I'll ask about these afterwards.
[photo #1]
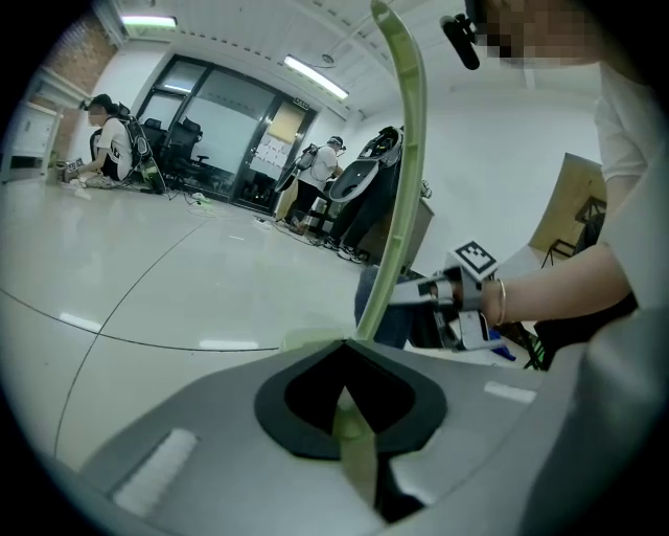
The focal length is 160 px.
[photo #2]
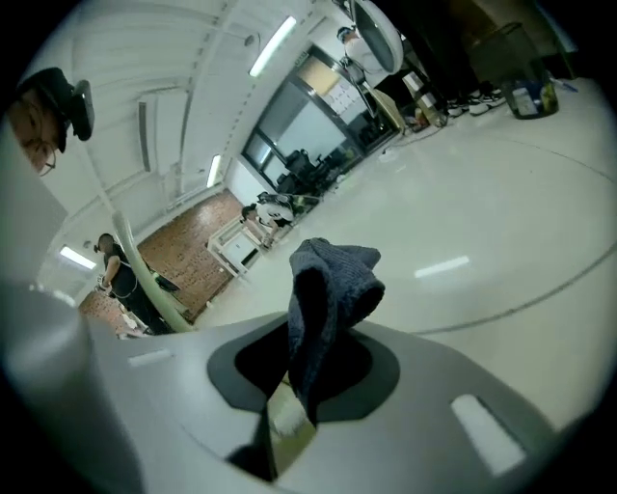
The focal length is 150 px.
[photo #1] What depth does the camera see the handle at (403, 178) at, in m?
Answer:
0.10
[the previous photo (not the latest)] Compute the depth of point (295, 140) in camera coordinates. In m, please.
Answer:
2.81
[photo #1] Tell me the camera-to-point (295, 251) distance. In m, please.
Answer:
0.92
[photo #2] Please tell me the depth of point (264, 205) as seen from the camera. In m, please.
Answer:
1.88
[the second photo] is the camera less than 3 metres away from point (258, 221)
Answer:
Yep.
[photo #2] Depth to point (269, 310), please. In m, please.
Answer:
0.47
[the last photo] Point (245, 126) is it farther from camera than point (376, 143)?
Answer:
Yep.
